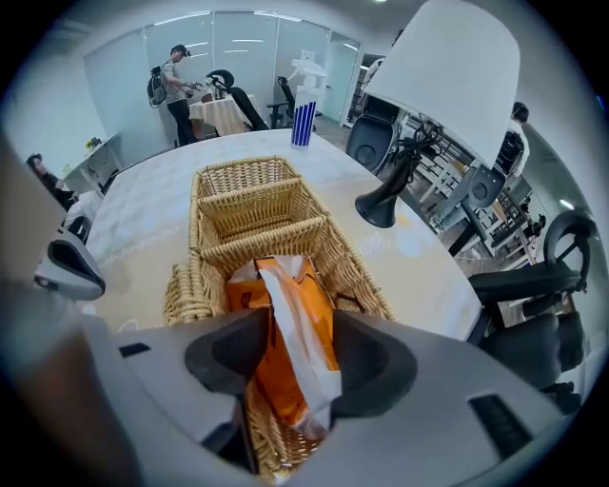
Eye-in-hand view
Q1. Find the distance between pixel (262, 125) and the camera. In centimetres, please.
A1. 90

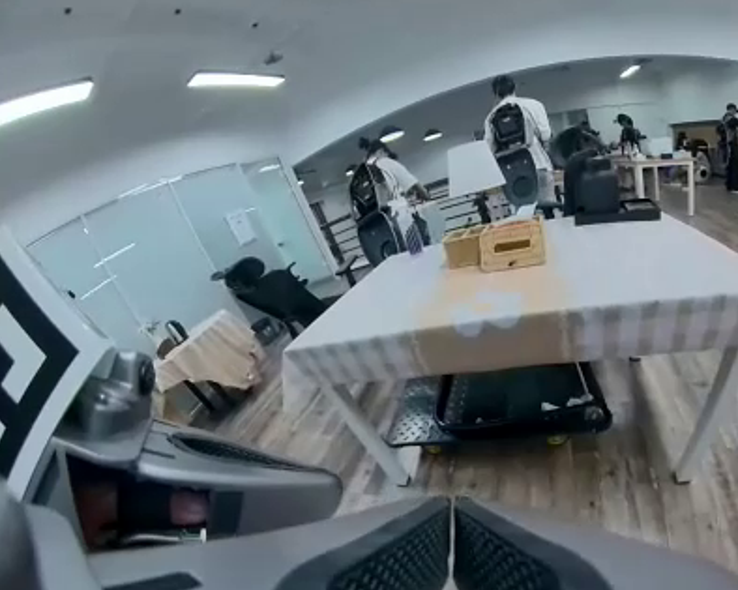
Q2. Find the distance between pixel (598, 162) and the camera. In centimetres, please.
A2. 76

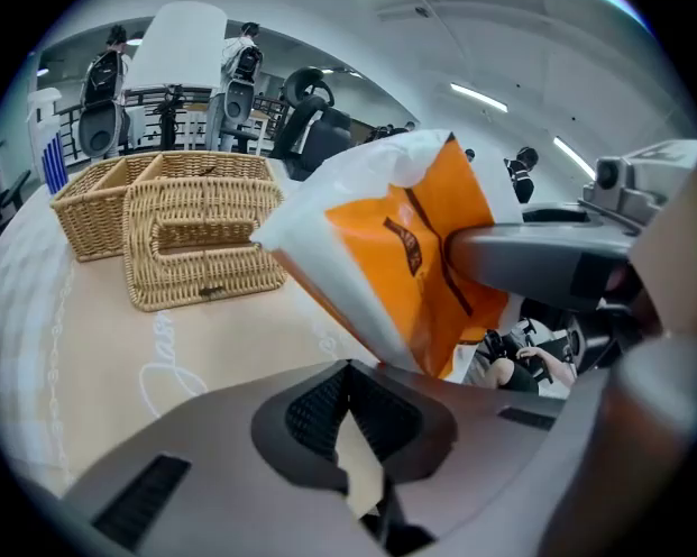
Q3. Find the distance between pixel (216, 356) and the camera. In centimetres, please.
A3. 12

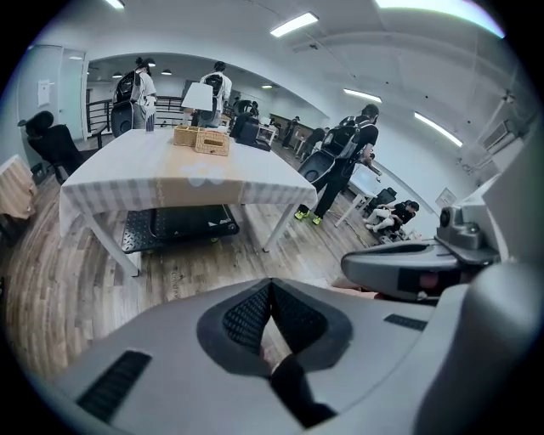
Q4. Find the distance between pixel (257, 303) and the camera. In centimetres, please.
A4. 8

